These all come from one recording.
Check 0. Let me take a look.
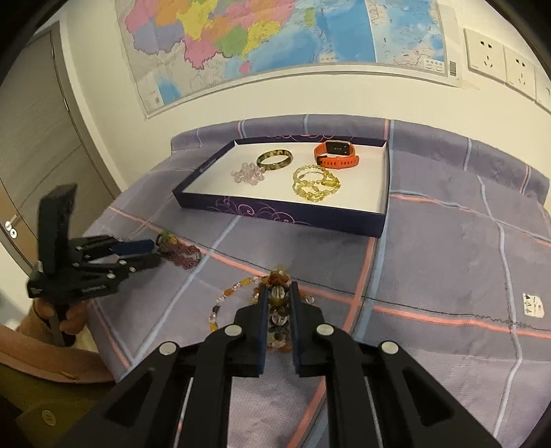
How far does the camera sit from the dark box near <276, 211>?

232mm.

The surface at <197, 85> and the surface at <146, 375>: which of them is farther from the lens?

The surface at <197, 85>.

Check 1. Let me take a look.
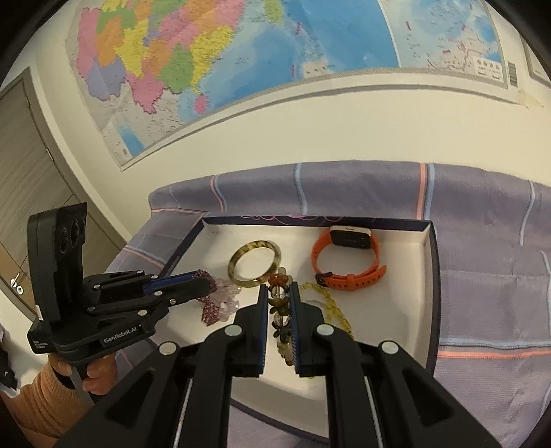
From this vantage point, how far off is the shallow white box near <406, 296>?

151mm.

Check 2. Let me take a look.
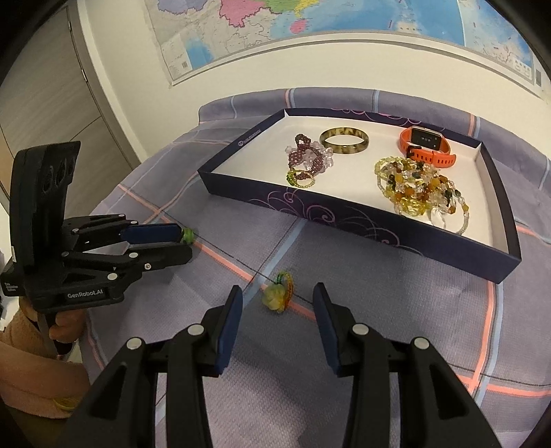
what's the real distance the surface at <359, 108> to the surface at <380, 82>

64mm.

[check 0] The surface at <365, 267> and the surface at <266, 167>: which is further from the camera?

The surface at <266, 167>.

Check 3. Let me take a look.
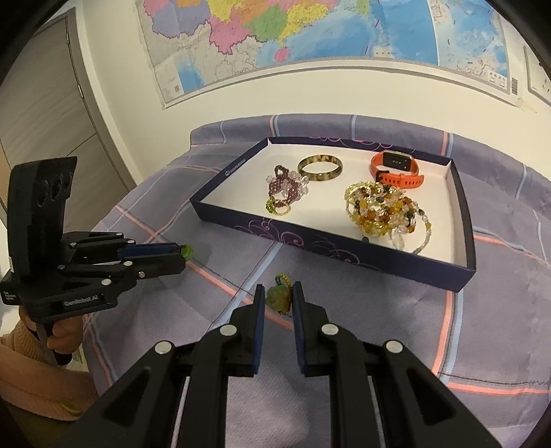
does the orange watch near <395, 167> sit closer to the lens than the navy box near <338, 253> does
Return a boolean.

False

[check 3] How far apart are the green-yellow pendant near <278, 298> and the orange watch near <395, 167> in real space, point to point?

244mm.

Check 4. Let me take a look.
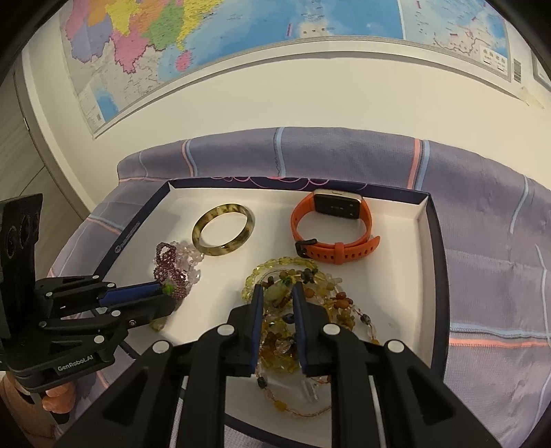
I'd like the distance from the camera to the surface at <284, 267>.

158mm.

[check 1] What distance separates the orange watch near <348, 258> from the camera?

200mm.

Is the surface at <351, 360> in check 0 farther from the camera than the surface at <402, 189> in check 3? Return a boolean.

False

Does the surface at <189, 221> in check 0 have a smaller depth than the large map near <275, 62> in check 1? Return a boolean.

False

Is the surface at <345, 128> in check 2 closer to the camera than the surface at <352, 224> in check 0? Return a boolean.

False

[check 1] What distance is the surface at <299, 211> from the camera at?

318mm.

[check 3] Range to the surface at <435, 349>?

101mm.

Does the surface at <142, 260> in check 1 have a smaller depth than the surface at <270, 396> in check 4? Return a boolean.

False

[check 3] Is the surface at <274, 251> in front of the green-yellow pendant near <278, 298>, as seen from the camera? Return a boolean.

False

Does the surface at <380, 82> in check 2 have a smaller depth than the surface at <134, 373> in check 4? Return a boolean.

False

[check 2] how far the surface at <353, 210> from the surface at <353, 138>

162mm.

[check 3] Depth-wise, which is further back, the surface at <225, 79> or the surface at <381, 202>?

The surface at <225, 79>.

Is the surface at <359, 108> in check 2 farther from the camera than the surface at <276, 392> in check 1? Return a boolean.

True

